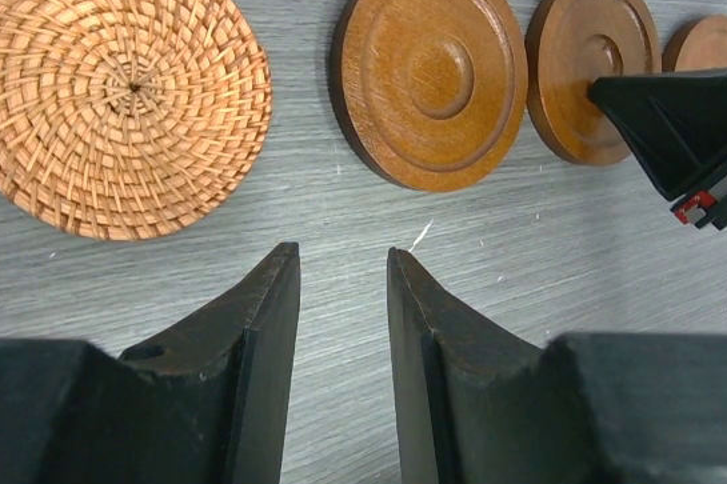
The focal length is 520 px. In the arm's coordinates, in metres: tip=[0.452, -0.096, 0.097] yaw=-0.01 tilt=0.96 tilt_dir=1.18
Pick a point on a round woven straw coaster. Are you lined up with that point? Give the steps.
Round woven straw coaster: pixel (110, 78)
Spot straight below the gripper: (254, 234)
Error right in the picture: about -0.057 m
Error up in the picture: about 0.057 m
Picture right, in the arm's axes = (cos(yaw), sin(yaw)) = (cos(-0.01), sin(-0.01)) = (1.000, -0.010)
Picture up, in the arm's axes = (-sin(yaw), cos(yaw)) = (0.010, 1.000)
Move = error right * picture right + error up * picture up = -0.057 * (1.000, -0.010) + 0.057 * (0.010, 1.000) = (-0.056, 0.058) m
Target = tip + move = (0.452, -0.096) + (-0.056, 0.058) = (0.396, -0.038) m
Distance to move = sqrt((-0.056)^2 + 0.058^2) = 0.081 m
Lined up (within 0.02 m)? 0.081 >= 0.02, so no
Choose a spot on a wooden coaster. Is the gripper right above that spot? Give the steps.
Wooden coaster: pixel (430, 54)
Spot straight below the gripper: (254, 234)
Error right in the picture: about 0.080 m
Error up in the picture: about 0.083 m
Picture right, in the arm's axes = (cos(yaw), sin(yaw)) = (cos(-0.01), sin(-0.01)) = (1.000, -0.010)
Picture up, in the arm's axes = (-sin(yaw), cos(yaw)) = (0.010, 1.000)
Move = error right * picture right + error up * picture up = 0.080 * (1.000, -0.010) + 0.083 * (0.010, 1.000) = (0.081, 0.082) m
Target = tip + move = (0.452, -0.096) + (0.081, 0.082) = (0.533, -0.014) m
Distance to move = sqrt(0.081^2 + 0.082^2) = 0.115 m
Lined up (within 0.02 m)? 0.115 >= 0.02, so no
